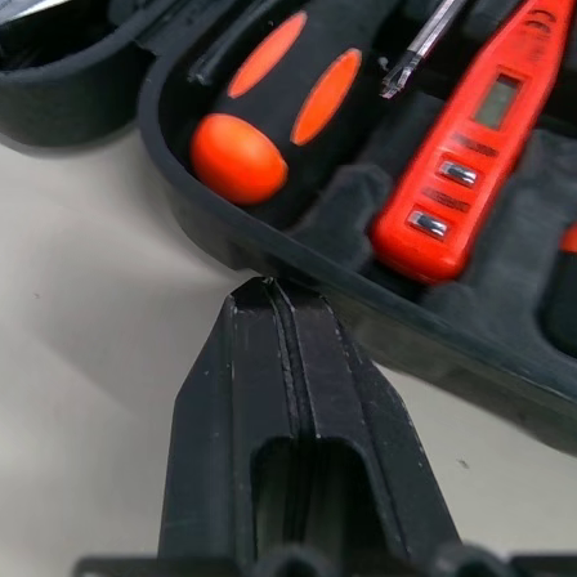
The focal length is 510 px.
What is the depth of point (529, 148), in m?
0.10
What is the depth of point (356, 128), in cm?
11.3
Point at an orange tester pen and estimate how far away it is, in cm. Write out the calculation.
Position in the image: (473, 139)
Edges: (451, 96), (528, 135)
Size in the image = √((528 − 451)² + (135 − 96)²) = 86 px
Actual size ≈ 1.7 cm
Distance = focal length × actual size ÷ size in the image = 510 × 1.7 ÷ 86 = 10.1 cm
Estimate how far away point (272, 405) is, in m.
0.06
